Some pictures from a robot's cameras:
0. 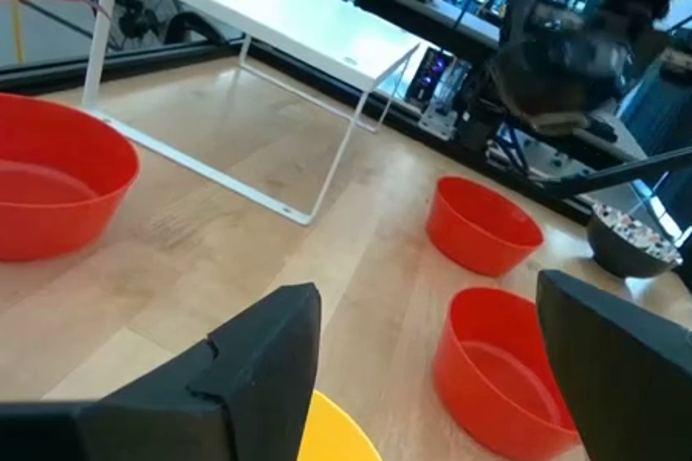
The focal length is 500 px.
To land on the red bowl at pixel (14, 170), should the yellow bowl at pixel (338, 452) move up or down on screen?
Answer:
up
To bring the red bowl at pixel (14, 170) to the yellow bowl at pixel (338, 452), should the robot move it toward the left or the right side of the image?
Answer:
right
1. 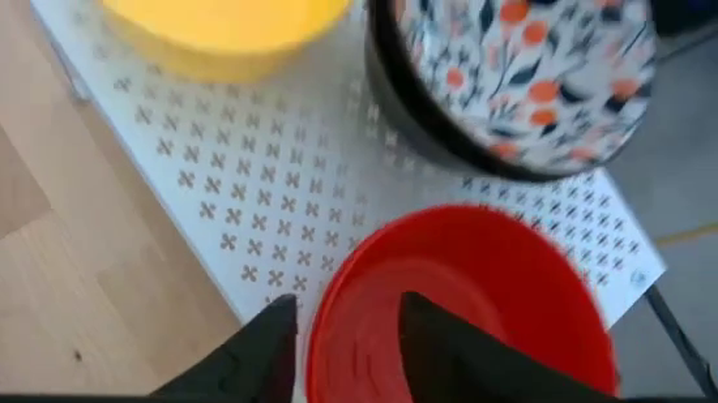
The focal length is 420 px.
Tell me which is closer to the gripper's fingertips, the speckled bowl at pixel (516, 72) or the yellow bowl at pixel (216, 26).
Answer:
yellow bowl
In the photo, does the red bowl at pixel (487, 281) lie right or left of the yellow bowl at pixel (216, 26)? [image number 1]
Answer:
right
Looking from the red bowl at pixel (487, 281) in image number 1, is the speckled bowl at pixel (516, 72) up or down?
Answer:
up
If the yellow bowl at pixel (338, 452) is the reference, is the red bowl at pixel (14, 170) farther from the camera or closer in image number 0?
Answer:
farther
